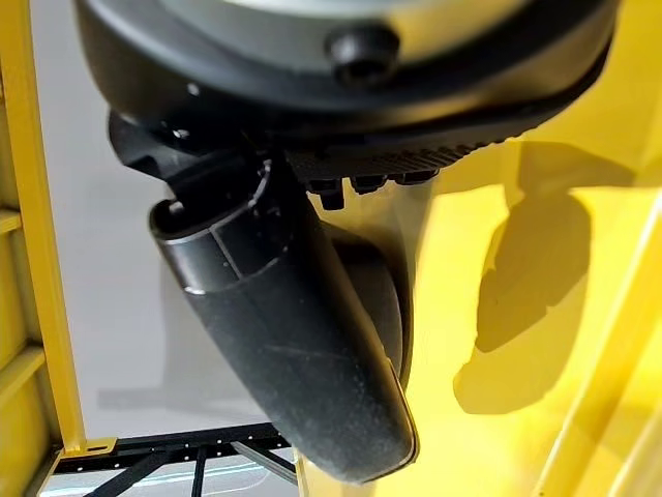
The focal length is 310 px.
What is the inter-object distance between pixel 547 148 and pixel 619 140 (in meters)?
0.02

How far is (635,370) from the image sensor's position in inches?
3.25

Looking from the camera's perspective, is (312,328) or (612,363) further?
(612,363)

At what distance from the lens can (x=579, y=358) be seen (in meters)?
0.10

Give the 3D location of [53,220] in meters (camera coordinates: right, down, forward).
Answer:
(-0.444, -0.063, 0.494)

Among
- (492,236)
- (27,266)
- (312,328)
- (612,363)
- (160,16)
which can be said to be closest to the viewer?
(160,16)

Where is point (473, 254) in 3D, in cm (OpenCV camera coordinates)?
(6.1, -0.2, 13.3)

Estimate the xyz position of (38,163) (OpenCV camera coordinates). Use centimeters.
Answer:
(-43.0, -14.2, 45.2)

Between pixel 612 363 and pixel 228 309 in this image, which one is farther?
pixel 612 363

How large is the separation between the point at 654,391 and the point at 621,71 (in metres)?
0.08

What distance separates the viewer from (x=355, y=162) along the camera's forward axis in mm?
73

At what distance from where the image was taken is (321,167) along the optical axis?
7.6 cm

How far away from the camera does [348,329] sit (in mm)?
67

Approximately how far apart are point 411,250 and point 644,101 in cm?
11.2

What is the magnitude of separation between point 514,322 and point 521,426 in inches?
1.51

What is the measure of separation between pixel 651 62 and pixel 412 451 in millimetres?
118

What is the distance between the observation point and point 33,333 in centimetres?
51.2

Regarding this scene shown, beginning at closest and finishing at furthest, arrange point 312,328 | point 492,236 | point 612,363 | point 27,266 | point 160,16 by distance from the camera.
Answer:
point 160,16 → point 312,328 → point 612,363 → point 492,236 → point 27,266

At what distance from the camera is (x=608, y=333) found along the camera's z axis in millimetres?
88

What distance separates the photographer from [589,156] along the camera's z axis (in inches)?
3.52

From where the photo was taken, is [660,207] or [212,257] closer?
[212,257]

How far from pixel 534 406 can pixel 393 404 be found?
66mm

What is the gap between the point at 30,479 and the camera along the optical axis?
0.53m
